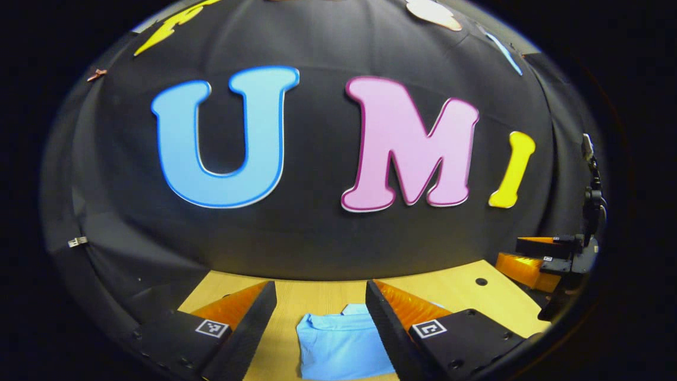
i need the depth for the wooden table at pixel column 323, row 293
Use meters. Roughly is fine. 0.49 m
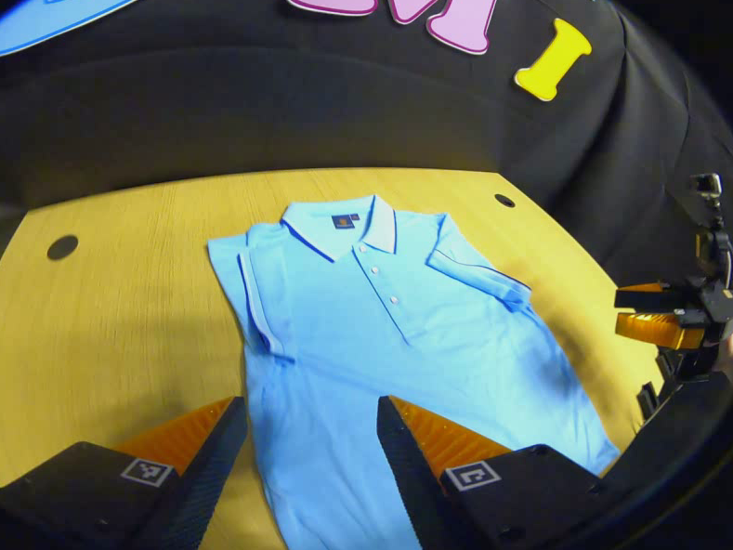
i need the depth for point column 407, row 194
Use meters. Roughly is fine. 0.51 m
